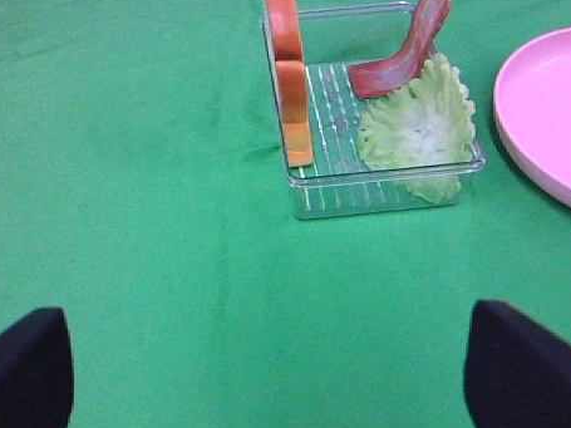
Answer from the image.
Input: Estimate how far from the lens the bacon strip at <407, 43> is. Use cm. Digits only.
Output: 52.2
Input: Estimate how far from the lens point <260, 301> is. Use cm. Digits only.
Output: 40.2
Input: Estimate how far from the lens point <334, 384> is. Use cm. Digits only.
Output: 37.0
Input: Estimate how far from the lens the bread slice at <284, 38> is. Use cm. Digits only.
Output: 38.9
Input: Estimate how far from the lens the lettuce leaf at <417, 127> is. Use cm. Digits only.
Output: 48.8
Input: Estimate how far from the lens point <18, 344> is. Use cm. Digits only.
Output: 9.9
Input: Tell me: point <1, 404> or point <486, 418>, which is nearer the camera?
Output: point <1, 404>
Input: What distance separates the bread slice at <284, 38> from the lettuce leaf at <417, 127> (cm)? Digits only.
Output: 15.0
